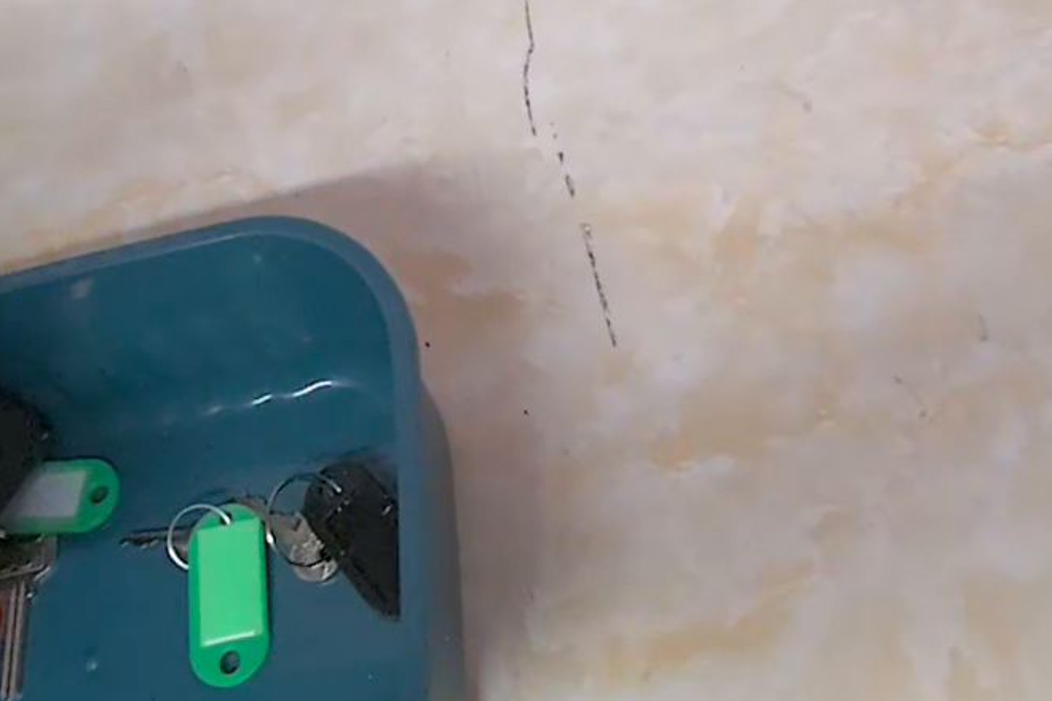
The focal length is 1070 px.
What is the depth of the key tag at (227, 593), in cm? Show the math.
Actual size: about 5.0 cm
Edges: (210, 506), (245, 683)
Size in the image = sqrt((245 - 210)^2 + (683 - 506)^2) = 180 px
Distance = focal length * actual size / size in the image = 1070 * 5.0 / 180 = 29.7 cm
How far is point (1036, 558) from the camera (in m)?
0.269
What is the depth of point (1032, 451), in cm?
28.1
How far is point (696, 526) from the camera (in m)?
0.291
